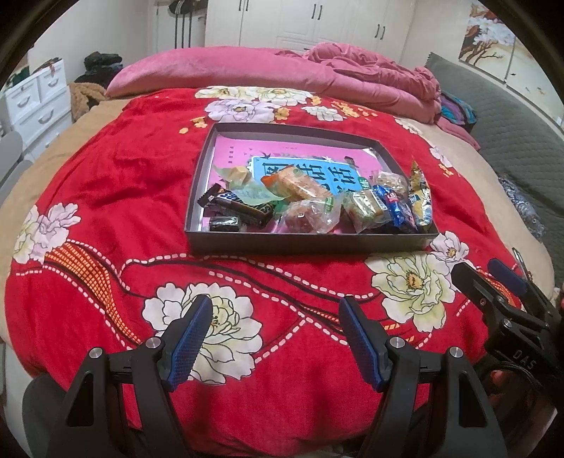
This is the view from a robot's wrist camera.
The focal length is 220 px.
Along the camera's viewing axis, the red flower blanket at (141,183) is 25 centimetres out.
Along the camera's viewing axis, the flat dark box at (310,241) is 20 centimetres out.
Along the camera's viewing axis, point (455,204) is 32 centimetres out.
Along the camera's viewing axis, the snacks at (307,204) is 20 centimetres out.
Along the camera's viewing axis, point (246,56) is 52 centimetres out.
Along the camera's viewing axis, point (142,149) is 28 centimetres out.
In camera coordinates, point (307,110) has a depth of 40 centimetres.
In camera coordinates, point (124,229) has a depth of 19 centimetres.
